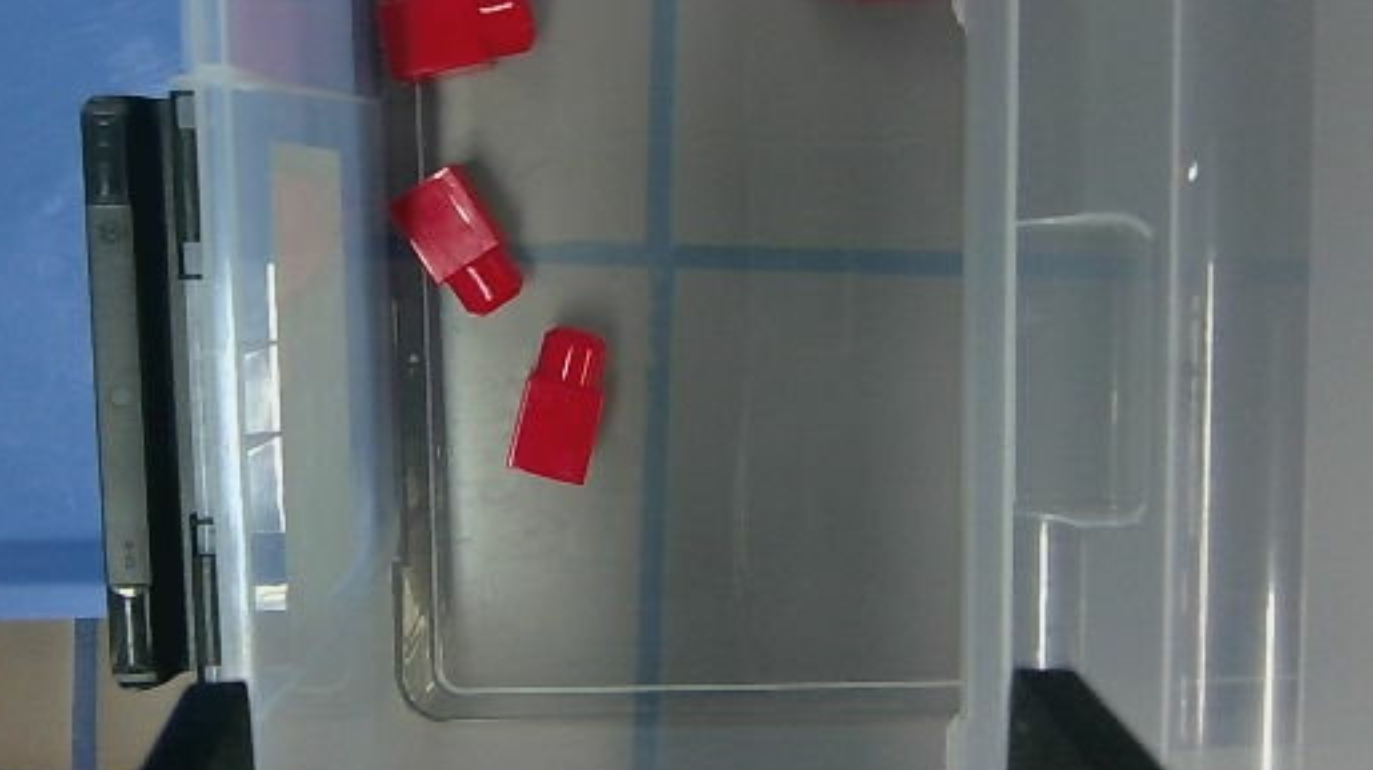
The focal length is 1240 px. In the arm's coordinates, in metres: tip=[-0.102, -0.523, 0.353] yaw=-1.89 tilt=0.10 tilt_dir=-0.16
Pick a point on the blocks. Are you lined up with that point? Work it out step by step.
Blocks: at (561, 403)
Going straight down, the gripper lands at: (580, 399)
Offset right in the picture ≈ -0.008 m
Offset up in the picture ≈ -0.002 m
Picture right, in the arm's axes = (cos(yaw), sin(yaw)) = (cos(-1.89), sin(-1.89)) = (-0.314, -0.949)
Picture up, in the arm's axes = (-sin(yaw), cos(yaw)) = (0.949, -0.314)
Move = offset right · picture right + offset up · picture up = -0.008 · (-0.314, -0.949) + (-0.002) · (0.949, -0.314) = (0.001, 0.008) m
Target = tip + move = (-0.102, -0.523) + (0.001, 0.008) = (-0.101, -0.515) m
Length of the move = √(0.001² + 0.008²) = 0.008 m
Lined up (within 0.02 m)? 0.008 < 0.02, so yes
